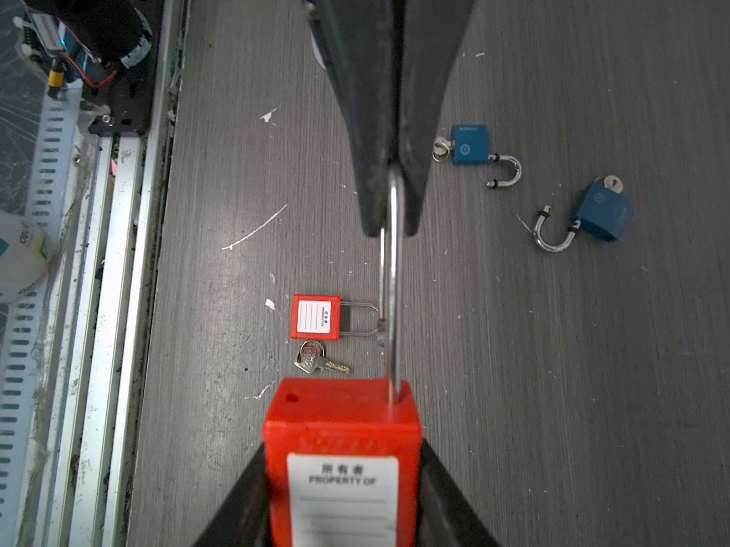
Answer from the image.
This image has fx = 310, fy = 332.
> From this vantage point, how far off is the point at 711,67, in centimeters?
I'd say 36.5 cm.
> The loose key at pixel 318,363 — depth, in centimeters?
Estimated at 28.9 cm.
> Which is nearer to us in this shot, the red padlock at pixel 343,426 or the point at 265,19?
That would be the red padlock at pixel 343,426.
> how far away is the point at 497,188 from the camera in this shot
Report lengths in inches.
Looks like 13.0 in.
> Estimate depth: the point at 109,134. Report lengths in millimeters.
Maybe 309 mm.
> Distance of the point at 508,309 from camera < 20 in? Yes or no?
Yes
